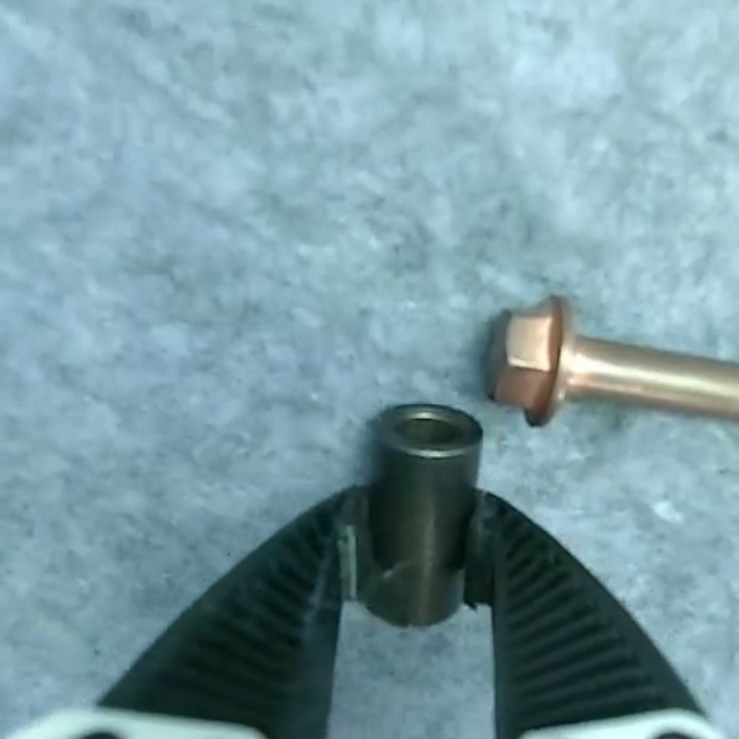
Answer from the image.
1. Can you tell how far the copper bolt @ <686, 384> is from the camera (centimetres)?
Approximately 11.0 cm.
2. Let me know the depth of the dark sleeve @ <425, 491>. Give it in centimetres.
About 10.7 cm from the camera.
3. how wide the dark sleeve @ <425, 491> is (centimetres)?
Roughly 1.6 cm.
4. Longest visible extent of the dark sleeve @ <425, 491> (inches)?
I'd guess 1.4 in.
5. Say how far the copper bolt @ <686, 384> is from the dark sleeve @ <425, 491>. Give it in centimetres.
It comes to 4.3 cm.
